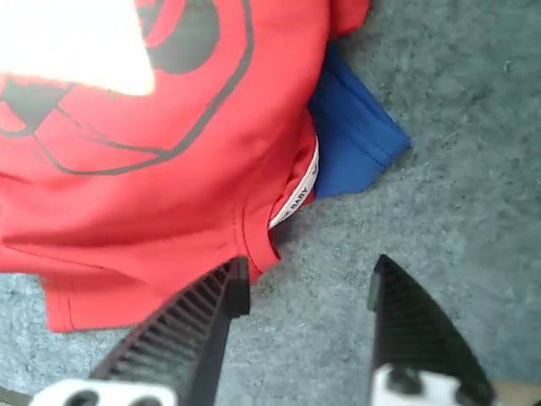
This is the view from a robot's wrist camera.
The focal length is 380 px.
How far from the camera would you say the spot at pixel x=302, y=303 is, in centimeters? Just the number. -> 22.5
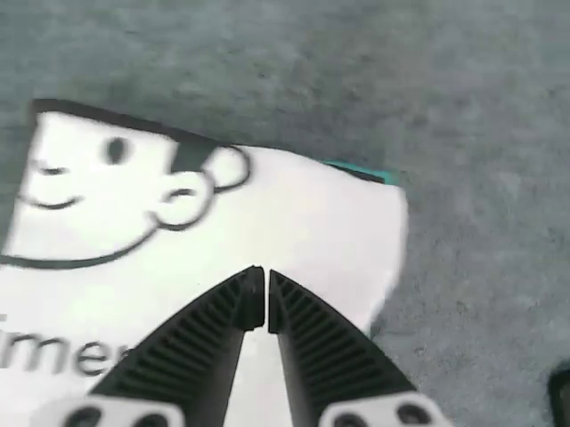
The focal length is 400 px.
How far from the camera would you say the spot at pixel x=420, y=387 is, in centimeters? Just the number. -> 23.7
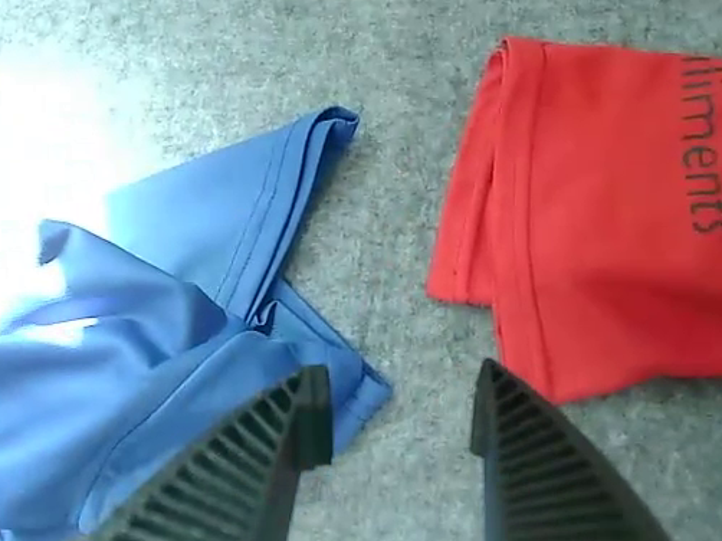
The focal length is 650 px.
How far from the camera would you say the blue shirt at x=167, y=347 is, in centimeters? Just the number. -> 26.0
